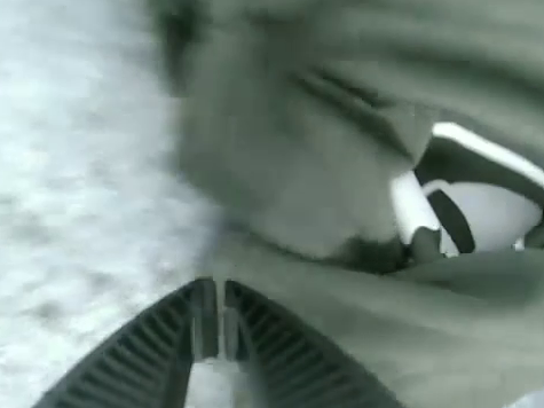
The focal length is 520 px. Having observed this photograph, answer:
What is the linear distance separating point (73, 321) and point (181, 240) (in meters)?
0.053

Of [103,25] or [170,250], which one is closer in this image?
[103,25]

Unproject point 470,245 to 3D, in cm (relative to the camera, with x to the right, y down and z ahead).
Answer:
(6.2, 1.3, 16.5)

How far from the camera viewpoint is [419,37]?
13.4 centimetres

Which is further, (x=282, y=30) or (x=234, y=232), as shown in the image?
(x=234, y=232)

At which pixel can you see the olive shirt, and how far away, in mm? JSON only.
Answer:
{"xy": [343, 104], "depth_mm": 143}

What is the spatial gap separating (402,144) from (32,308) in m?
0.139

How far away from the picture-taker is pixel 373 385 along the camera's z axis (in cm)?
9.3

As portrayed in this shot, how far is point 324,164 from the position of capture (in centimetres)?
14.4

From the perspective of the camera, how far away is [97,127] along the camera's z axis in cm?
15.5

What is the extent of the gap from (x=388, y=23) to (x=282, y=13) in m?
0.027

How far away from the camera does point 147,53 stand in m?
0.145

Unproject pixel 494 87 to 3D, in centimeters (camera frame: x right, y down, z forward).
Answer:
(5.7, -3.0, 13.8)

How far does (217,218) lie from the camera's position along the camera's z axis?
0.170m

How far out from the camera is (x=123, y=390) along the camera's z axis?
9.2cm

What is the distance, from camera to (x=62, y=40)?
0.143 meters

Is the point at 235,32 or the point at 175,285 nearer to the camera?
the point at 235,32
